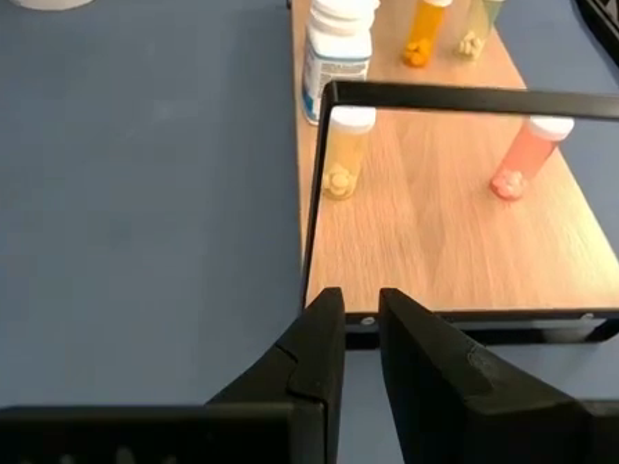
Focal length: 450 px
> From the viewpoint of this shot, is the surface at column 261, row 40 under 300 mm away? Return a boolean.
False
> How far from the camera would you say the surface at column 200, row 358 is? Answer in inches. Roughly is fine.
10 in
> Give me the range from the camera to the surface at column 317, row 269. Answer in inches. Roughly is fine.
10 in
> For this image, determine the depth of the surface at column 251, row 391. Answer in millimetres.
61 mm
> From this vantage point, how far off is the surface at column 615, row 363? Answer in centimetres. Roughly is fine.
27 cm
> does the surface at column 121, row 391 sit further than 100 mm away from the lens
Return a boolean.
True
